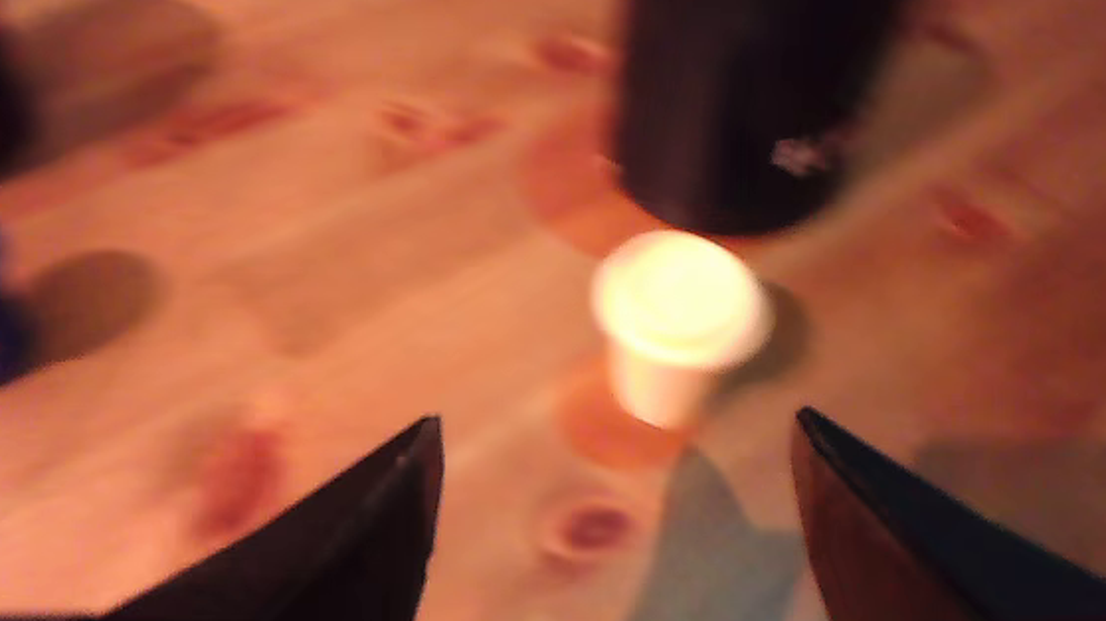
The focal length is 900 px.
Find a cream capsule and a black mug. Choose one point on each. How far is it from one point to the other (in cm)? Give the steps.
Cream capsule: pixel (677, 323), depth ≈ 20.0 cm
Black mug: pixel (768, 20), depth ≈ 22.0 cm
Gap across the image ≈ 7.6 cm
Depth gap = 22.0 - 20.0 = 2.0 cm
Total distance = √(gap across the image² + depth gap²) = √(7.6² + 2.0²) = 7.9 cm
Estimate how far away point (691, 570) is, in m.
0.204
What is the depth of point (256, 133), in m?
0.298
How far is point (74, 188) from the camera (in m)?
0.276
